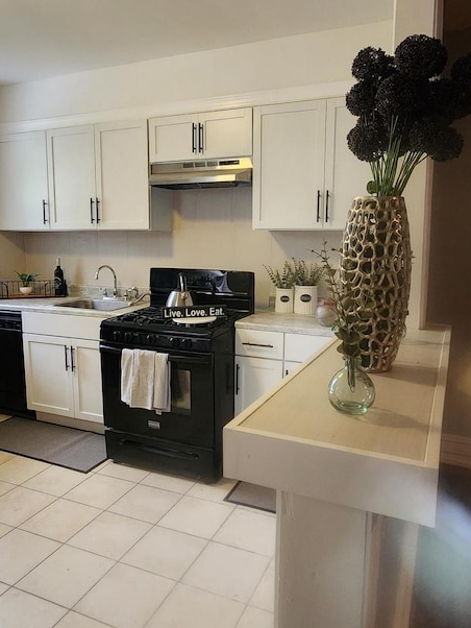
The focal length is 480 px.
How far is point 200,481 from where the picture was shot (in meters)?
2.88

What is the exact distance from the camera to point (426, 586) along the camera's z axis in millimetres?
2059

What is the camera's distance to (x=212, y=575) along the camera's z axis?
2.09m

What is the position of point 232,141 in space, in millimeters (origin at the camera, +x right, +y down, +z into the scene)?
(-19, -1107, 3033)

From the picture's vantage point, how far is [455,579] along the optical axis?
2.10m

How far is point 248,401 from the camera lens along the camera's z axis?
2980mm

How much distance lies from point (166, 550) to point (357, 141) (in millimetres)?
1942

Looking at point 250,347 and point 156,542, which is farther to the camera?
point 250,347

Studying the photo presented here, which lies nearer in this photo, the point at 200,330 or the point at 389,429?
the point at 389,429

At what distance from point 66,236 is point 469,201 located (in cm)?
310

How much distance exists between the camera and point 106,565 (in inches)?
84.1

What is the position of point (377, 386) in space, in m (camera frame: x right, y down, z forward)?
(0.35, 0.18, 1.19)

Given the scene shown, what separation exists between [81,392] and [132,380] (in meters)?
0.70

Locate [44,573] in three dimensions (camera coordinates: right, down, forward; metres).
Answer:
(-0.82, 1.11, 2.08)

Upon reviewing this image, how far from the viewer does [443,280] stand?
320 centimetres

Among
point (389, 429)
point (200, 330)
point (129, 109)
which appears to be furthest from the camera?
point (129, 109)

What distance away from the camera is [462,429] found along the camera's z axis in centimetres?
323

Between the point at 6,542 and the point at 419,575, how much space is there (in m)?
1.86

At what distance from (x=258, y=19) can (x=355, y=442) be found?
261cm

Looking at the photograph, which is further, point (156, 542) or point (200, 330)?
point (200, 330)

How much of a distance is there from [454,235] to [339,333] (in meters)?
2.51

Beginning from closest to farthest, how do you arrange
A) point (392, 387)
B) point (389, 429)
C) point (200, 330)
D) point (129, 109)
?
point (389, 429), point (392, 387), point (200, 330), point (129, 109)

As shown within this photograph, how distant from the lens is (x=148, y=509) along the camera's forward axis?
257 cm
